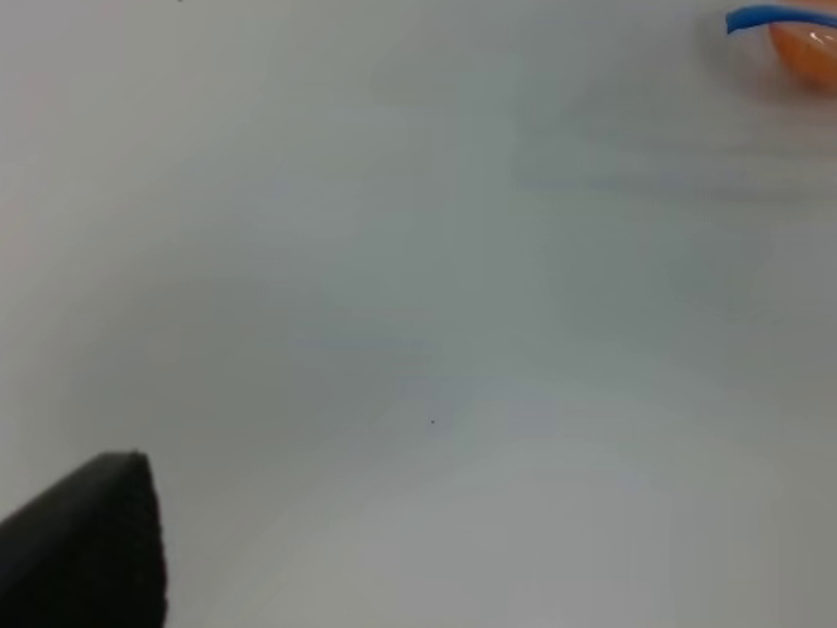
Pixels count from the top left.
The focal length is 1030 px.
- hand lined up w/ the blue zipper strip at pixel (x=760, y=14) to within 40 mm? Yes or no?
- no
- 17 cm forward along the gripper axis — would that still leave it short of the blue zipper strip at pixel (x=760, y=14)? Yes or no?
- yes
